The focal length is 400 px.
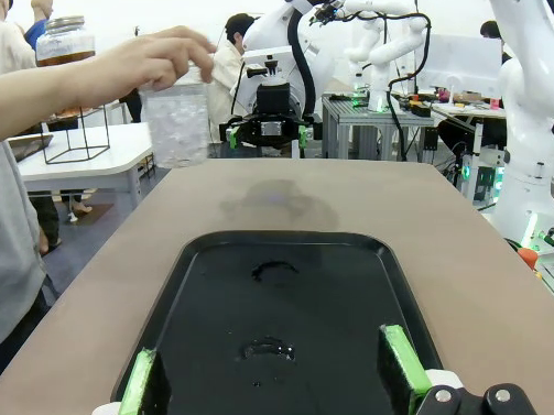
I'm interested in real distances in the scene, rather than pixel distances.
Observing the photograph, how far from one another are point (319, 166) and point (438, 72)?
1.927 metres

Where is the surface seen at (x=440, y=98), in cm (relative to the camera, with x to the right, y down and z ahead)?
(107.7, -72.5, 242.7)

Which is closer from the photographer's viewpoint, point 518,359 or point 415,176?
point 518,359

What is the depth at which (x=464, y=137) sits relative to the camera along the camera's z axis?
263.8 cm

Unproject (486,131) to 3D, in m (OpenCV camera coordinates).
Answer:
(1.457, -0.539, 2.491)

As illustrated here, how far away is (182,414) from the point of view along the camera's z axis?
0.903 feet

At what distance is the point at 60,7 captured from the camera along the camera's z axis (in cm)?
333.9

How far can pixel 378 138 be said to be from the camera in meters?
2.592

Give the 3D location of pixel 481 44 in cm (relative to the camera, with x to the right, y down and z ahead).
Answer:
(122.4, -97.9, 203.2)

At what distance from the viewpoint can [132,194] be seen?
42.61 inches

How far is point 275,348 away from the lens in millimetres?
347

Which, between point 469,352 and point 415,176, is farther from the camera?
point 415,176

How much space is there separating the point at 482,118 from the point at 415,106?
19.77 inches

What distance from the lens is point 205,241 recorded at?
0.524 m

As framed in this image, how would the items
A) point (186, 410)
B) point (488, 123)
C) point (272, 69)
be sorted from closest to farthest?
point (186, 410), point (272, 69), point (488, 123)

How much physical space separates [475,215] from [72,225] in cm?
273.8

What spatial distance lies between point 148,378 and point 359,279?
36.0 centimetres

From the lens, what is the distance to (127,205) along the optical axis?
2961 millimetres

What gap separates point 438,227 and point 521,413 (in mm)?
534

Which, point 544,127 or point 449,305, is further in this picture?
point 544,127

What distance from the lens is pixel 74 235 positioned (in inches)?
98.92

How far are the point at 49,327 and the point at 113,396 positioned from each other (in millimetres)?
148

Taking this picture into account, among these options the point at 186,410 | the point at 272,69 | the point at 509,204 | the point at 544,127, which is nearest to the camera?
the point at 186,410
